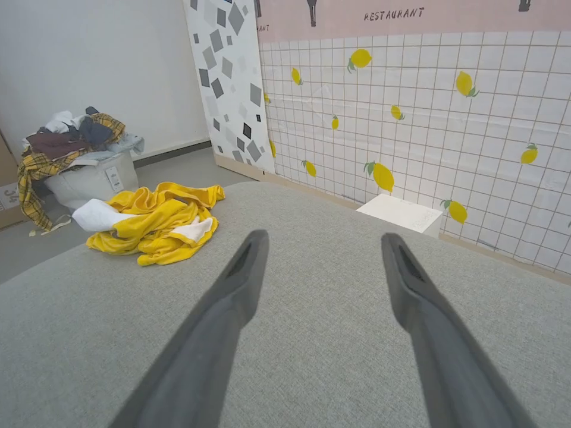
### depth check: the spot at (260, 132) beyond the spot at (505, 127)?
Yes.

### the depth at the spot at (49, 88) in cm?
151

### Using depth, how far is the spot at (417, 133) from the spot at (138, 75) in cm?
163

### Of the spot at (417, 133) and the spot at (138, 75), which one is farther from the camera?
spot at (138, 75)

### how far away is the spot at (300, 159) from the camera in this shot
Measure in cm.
123

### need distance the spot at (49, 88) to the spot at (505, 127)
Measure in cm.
194

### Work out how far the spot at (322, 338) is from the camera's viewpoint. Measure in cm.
26

